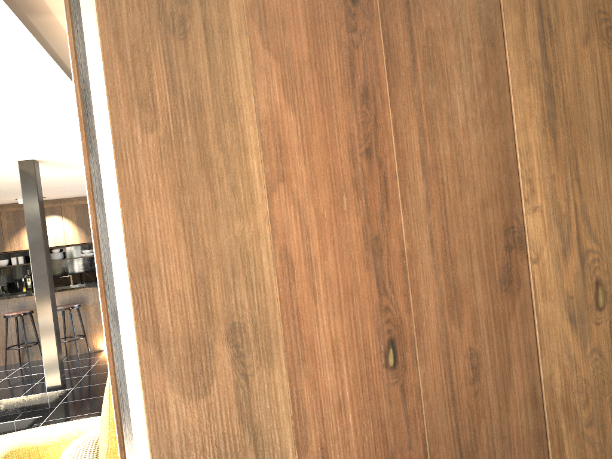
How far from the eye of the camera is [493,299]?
124 cm

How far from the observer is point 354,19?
3.86ft

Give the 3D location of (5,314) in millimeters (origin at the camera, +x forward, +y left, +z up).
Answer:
(7633, 4326, -1113)

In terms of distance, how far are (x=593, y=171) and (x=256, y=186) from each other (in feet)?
2.69

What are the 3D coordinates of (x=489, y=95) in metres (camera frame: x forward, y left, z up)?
(1.24, -0.43, 0.33)

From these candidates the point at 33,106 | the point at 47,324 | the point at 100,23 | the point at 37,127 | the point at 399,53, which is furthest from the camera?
the point at 47,324

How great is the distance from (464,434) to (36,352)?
8.25 m

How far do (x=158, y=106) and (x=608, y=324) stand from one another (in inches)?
46.0

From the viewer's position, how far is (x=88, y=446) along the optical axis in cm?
239

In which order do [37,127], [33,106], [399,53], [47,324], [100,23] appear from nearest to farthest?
[100,23] → [399,53] → [33,106] → [37,127] → [47,324]

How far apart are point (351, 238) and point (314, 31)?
0.46 metres

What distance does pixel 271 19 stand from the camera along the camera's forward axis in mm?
1141

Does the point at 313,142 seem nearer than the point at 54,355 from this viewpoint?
Yes

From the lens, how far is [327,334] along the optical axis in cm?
116

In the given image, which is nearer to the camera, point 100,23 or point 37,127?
point 100,23

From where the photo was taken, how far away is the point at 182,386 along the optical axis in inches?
43.5

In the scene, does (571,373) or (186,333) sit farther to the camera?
(571,373)

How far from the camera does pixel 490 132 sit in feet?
4.06

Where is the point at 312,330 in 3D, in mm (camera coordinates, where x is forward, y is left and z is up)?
(1157, -15, -205)

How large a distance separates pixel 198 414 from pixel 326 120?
69cm

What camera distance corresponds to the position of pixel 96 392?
229 inches

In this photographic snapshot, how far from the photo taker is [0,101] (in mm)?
3817

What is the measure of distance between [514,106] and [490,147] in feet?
0.39
